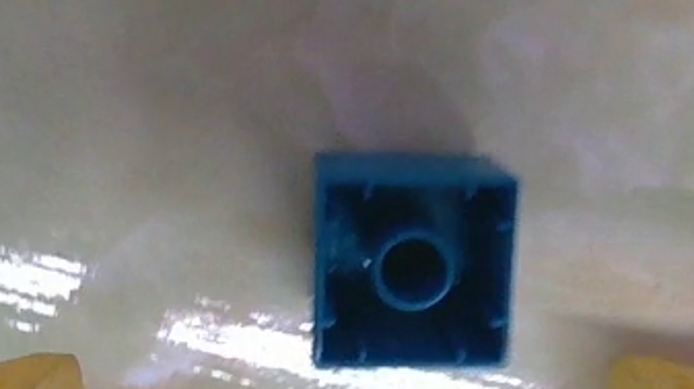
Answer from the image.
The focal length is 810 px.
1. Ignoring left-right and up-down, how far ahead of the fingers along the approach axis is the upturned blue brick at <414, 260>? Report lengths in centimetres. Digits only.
3.7
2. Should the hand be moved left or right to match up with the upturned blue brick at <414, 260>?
right
